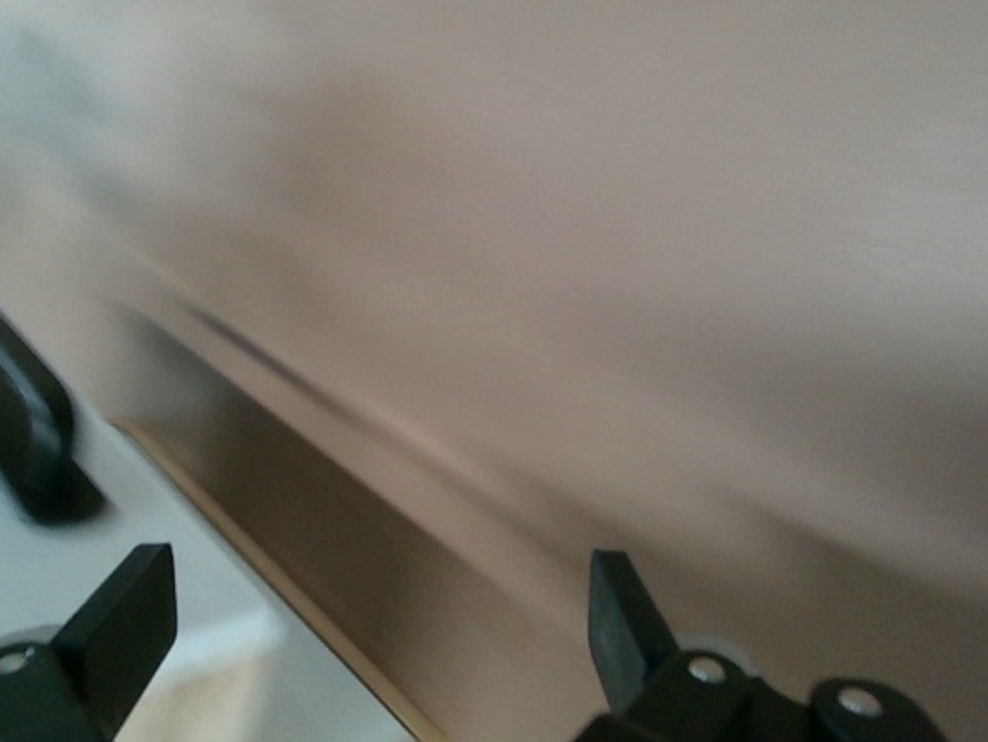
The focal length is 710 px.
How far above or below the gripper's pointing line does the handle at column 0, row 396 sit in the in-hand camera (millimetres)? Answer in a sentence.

To bring the jaws onto the handle at column 0, row 396 vertically in the wrist view, the gripper should travel 15 millimetres up.

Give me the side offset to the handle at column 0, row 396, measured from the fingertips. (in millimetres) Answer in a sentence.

In the left-right direction, the handle at column 0, row 396 is displaced from the claw by 151 millimetres left.

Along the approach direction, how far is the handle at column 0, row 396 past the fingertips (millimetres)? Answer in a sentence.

The remaining forward travel before the fingers are even with the handle at column 0, row 396 is 103 millimetres.

